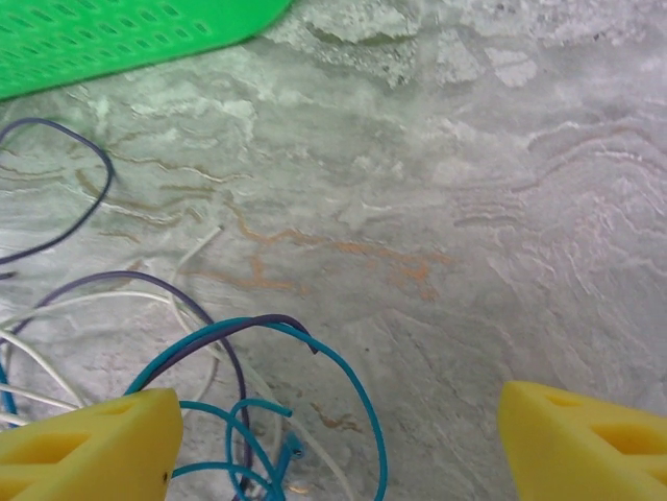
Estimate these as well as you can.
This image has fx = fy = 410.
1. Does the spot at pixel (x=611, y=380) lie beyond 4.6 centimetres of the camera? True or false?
True
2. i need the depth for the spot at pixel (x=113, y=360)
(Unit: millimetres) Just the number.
136
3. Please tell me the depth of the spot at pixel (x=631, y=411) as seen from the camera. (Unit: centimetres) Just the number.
7.5
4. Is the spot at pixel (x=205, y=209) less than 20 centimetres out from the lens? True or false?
True
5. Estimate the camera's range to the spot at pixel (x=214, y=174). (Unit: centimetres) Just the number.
14.2
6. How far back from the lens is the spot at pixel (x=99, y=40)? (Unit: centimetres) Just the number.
13.0
